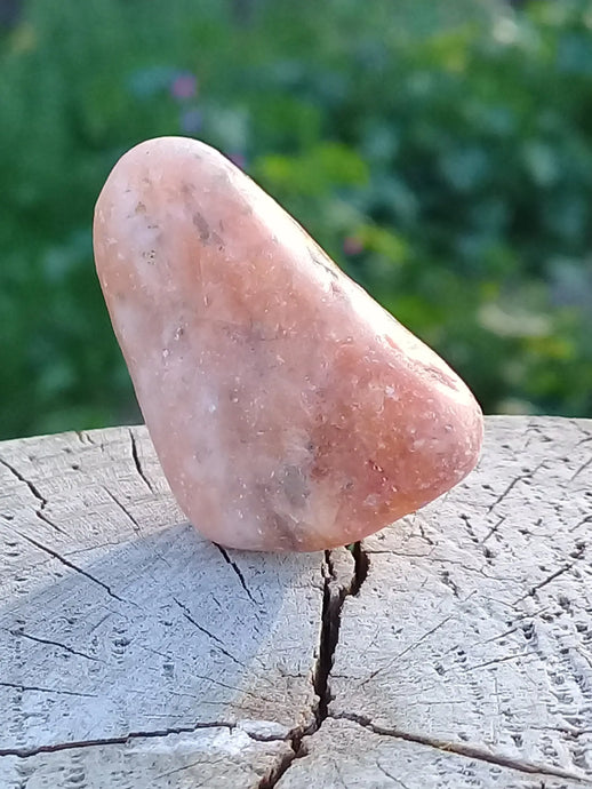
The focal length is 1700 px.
- What's the end-to-end length of the orange calcite stone at (269, 364)? [mm] A rough figure will do. Answer in a sentence.
- The maximum extent of the orange calcite stone at (269, 364) is roughly 33 mm.
- How far is the orange calcite stone at (269, 364) from me, looking through this camera? [mm] A rough figure will do. Answer in a sentence.
- From the look of it, the orange calcite stone at (269, 364) is 124 mm from the camera.
